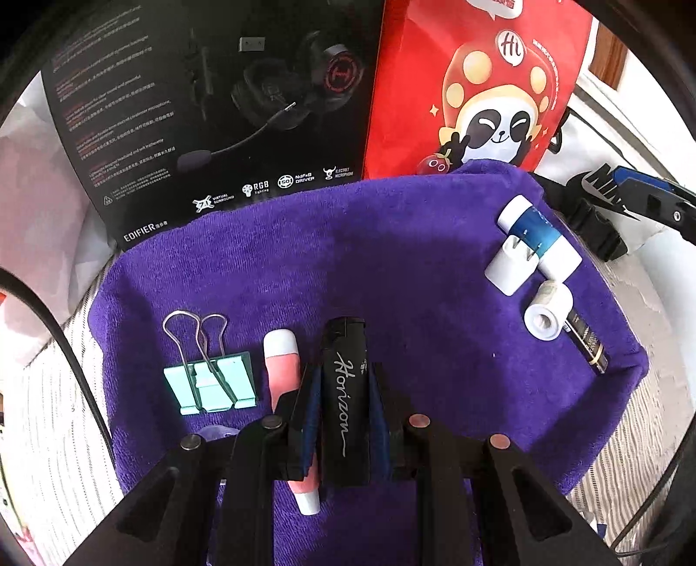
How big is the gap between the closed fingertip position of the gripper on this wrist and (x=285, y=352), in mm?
30

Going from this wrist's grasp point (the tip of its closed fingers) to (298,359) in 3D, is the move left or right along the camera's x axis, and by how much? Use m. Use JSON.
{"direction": "left", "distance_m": 0.020}

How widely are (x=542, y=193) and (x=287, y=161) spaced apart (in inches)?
8.65

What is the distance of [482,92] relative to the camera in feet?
0.44

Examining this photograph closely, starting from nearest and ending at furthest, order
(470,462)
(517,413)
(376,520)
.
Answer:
(470,462) → (376,520) → (517,413)

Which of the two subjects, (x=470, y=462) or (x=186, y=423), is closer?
(x=470, y=462)

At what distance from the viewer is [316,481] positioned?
3.77 inches

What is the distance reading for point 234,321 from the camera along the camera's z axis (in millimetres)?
137

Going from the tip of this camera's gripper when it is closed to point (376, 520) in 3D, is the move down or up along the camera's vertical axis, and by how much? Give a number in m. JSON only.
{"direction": "down", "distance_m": 0.067}

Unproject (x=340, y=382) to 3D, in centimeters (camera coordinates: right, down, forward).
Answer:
(-0.1, 3.6, 11.4)

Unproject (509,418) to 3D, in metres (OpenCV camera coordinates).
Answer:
(0.095, 0.066, 0.119)

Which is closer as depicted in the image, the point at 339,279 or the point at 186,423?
the point at 186,423

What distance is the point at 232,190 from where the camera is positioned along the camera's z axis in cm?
16.7

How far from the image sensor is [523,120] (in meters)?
0.16

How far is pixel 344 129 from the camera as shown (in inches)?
6.25

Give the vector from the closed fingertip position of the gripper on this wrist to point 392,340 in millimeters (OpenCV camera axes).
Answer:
(26, -14, 8)

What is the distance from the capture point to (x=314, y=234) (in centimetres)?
15.4

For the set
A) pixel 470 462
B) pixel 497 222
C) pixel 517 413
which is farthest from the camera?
pixel 497 222

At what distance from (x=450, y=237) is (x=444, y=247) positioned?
13 millimetres

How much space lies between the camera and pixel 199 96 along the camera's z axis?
0.328ft

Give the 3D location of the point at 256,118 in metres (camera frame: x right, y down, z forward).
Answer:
(-0.053, -0.112, 0.129)

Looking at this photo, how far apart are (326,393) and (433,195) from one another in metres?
0.15

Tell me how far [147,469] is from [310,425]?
0.08m

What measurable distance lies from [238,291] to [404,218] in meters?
0.12

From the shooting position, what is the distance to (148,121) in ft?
0.31

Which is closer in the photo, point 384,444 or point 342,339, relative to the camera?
point 384,444

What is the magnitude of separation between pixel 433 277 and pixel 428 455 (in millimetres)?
118
